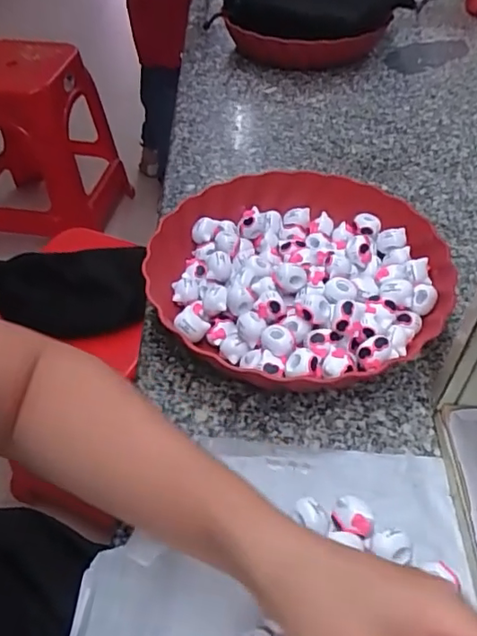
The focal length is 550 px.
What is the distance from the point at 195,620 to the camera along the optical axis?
1.020ft

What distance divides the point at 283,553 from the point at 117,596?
14.6 cm

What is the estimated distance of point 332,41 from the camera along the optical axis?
778mm

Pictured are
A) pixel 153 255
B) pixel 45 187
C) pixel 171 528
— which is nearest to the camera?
pixel 171 528

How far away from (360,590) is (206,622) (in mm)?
132

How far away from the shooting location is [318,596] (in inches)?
8.60

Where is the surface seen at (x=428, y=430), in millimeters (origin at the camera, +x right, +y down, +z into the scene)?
(136, 81, 400)

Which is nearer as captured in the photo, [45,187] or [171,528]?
[171,528]

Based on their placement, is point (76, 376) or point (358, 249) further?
point (358, 249)

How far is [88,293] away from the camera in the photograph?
843 mm

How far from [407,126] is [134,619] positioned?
63.6 centimetres

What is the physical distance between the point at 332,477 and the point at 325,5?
707 millimetres

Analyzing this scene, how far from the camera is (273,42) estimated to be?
0.791m

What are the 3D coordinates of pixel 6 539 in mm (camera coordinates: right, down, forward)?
(-188, 180, 441)

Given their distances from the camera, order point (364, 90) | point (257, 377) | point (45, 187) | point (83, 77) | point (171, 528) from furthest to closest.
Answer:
1. point (45, 187)
2. point (83, 77)
3. point (364, 90)
4. point (257, 377)
5. point (171, 528)

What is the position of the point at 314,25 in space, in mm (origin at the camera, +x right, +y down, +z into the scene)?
(108, -417, 805)

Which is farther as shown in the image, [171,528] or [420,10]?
[420,10]

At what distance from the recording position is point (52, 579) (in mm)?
415

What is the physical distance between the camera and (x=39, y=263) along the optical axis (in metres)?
0.837

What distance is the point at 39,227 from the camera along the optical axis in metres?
1.692

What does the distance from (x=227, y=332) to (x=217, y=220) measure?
13.2cm

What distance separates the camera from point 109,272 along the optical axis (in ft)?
2.707

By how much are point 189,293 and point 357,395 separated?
6.39 inches
